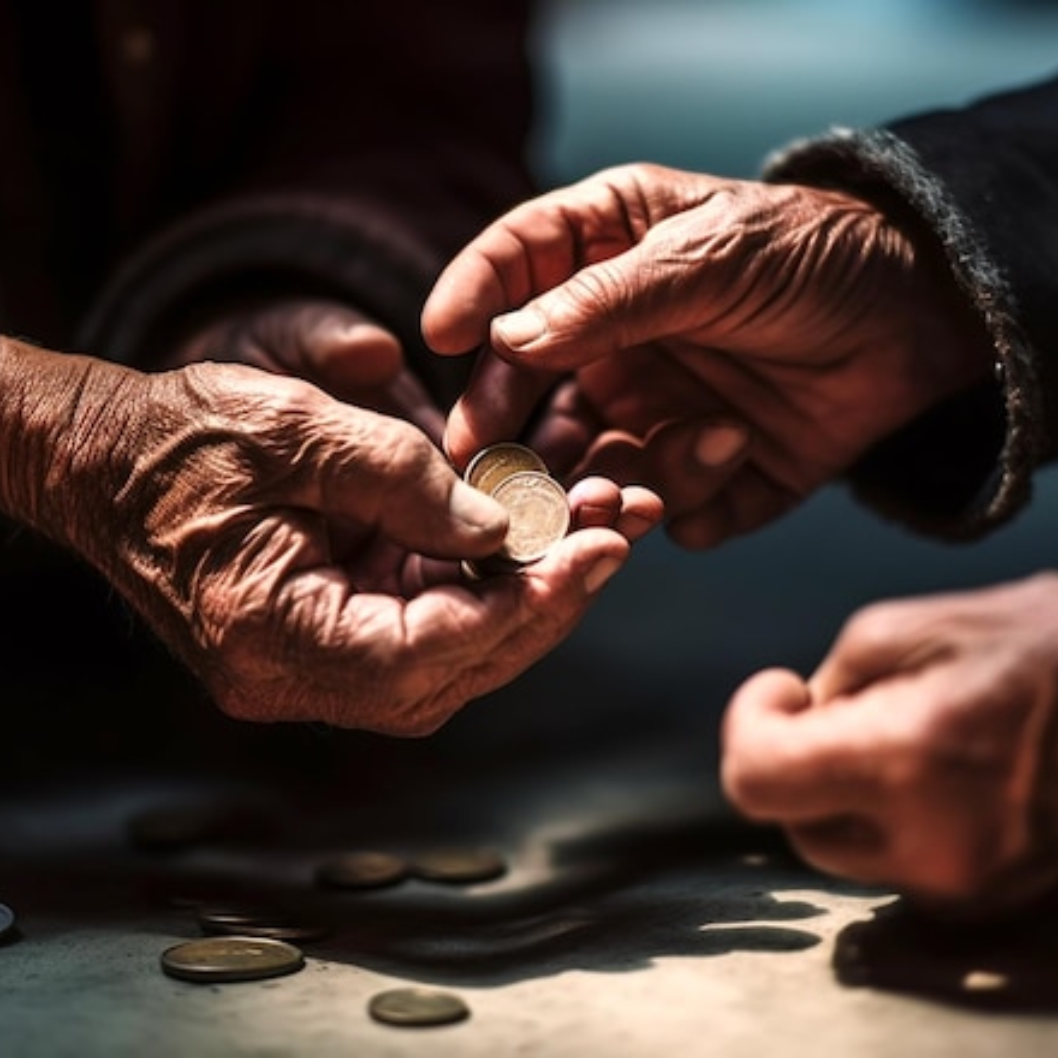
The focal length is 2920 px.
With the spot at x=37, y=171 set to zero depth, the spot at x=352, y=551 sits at -156 mm.
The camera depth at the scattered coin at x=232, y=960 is 523 mm.
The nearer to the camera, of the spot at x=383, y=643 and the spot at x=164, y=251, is the spot at x=383, y=643.
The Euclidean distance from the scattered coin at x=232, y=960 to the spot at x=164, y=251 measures 225 mm.
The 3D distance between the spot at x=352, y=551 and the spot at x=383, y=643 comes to 37 mm.
